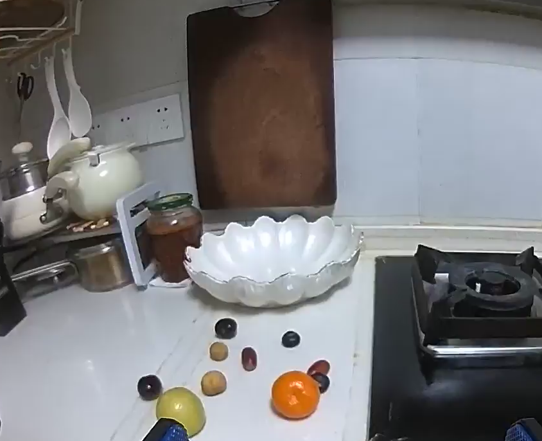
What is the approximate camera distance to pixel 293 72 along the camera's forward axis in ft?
2.155

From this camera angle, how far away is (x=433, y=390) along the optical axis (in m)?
0.335

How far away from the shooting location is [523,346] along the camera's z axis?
35.9cm

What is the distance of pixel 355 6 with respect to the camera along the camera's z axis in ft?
2.030

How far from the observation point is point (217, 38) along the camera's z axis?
673 millimetres

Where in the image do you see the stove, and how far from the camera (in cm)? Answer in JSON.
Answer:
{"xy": [494, 299], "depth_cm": 40.4}

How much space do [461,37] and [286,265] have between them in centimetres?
50.9

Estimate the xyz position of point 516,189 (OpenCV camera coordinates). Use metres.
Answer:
(0.445, -0.075, 0.633)

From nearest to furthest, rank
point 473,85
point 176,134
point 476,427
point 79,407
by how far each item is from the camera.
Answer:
point 476,427
point 79,407
point 473,85
point 176,134

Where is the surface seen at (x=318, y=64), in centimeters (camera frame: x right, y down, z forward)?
(7.0, -26.9, 64.1)

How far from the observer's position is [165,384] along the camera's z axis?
41.6cm

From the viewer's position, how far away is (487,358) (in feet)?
1.201

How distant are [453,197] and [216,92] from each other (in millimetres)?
472

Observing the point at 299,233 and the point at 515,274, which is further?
the point at 299,233

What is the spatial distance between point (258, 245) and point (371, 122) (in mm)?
299

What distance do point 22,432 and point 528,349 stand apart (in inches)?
23.67

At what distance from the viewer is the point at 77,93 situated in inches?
27.26

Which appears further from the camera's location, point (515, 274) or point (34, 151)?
point (34, 151)
